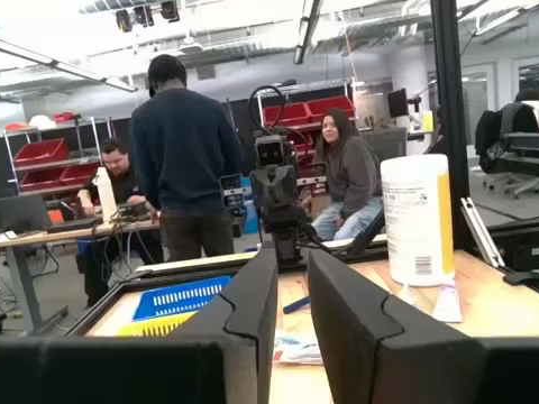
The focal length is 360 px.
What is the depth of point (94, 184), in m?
2.506
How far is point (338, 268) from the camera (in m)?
0.090
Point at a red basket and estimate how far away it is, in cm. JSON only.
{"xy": [40, 152], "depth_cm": 370.3}
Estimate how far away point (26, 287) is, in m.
2.592
